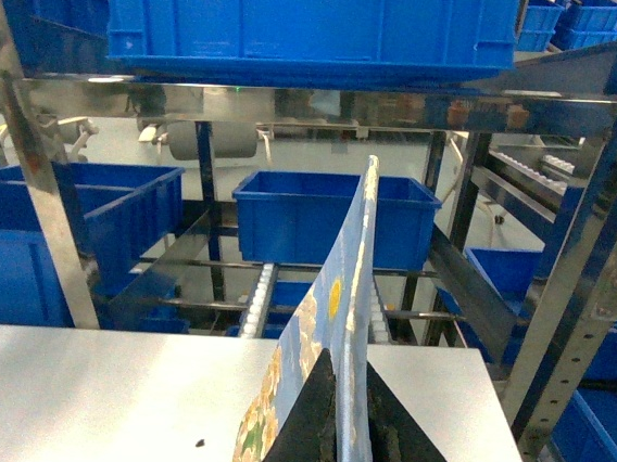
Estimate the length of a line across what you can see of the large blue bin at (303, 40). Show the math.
True size ≈ 39.6 cm
Edge pixels: (110, 40), (514, 40)
Size in pixels = 514 - 110 = 404 px
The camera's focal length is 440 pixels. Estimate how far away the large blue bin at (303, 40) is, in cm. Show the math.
Distance from the camera = focal length · true size / size in pixels = 440 · 39.6 / 404 = 43.1 cm
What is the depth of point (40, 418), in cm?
50.9
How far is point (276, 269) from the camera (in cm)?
104.3
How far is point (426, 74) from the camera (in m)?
0.439
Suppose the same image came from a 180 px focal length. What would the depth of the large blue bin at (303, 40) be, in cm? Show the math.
Distance from the camera = focal length · true size / size in pixels = 180 · 39.6 / 404 = 17.6 cm
